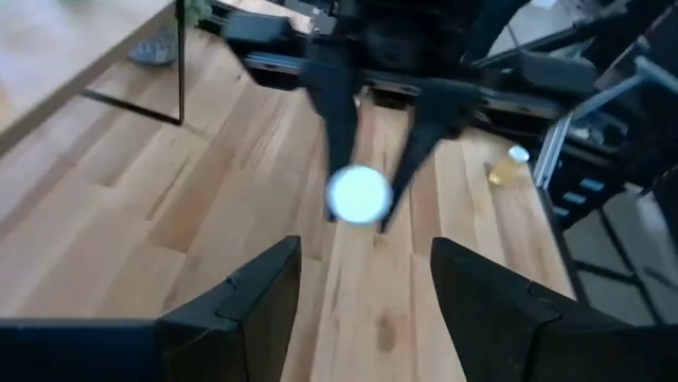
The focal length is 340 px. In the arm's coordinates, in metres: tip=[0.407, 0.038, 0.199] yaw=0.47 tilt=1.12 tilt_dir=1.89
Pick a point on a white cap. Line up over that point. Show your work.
White cap: at (358, 189)
Where the gripper would land: below the image
Gap right in the image ~ 0.003 m
Gap up in the image ~ 0.049 m
Image right, in the arm's axes = (cos(yaw), sin(yaw)) = (cos(0.47), sin(0.47)) = (0.892, 0.453)
Image up, in the arm's axes = (-sin(yaw), cos(yaw)) = (-0.453, 0.892)
Move = gap right * image right + gap up * image up = 0.003 * (0.892, 0.453) + 0.049 * (-0.453, 0.892) = (-0.020, 0.045) m
Target = tip + move = (0.407, 0.038) + (-0.020, 0.045) = (0.387, 0.083) m
Distance to move = sqrt((-0.020)**2 + 0.045**2) = 0.049 m
Lined up before moving (within 0.02 m)? 0.049 >= 0.02, so no
